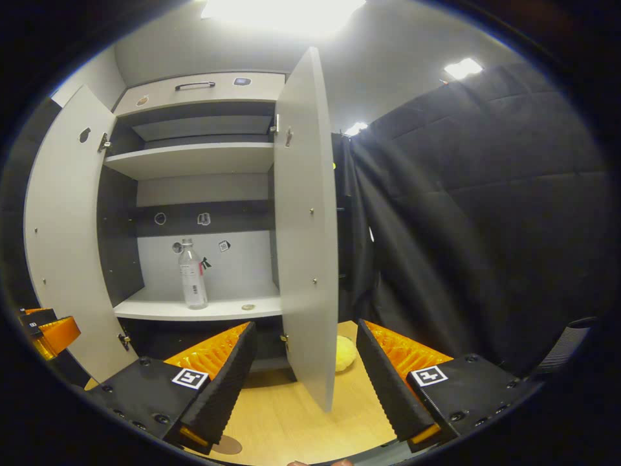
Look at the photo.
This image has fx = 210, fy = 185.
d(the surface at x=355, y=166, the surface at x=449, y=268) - 943 mm
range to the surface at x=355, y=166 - 1320 mm
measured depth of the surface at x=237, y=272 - 663 mm
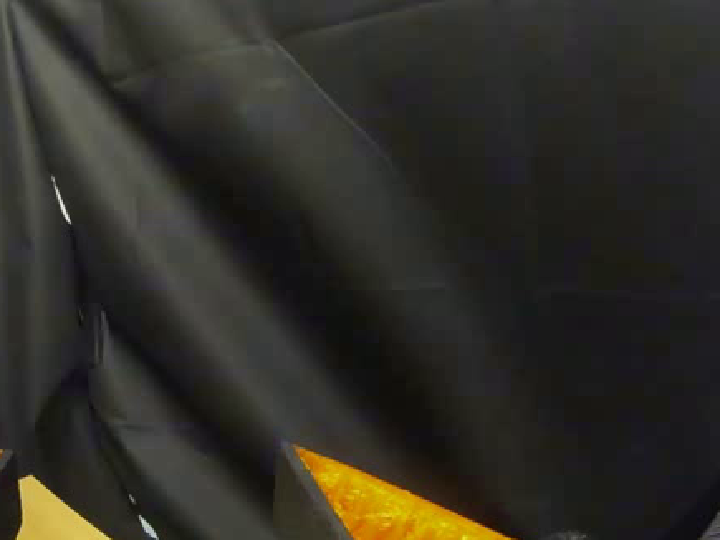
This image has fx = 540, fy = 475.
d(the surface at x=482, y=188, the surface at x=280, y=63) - 319 mm
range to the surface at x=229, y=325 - 776 mm
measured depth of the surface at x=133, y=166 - 793 mm
